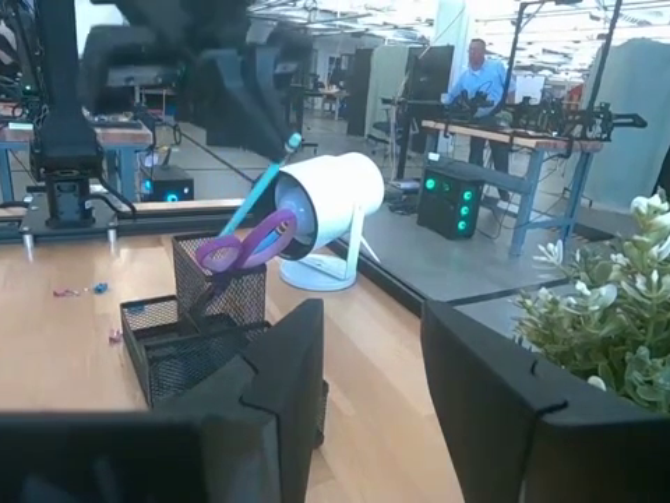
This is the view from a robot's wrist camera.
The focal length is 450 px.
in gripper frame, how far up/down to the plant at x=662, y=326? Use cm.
Down: 2.1 centimeters
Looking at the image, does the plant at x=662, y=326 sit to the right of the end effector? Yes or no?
Yes
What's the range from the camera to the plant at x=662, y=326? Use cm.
15.0 centimeters
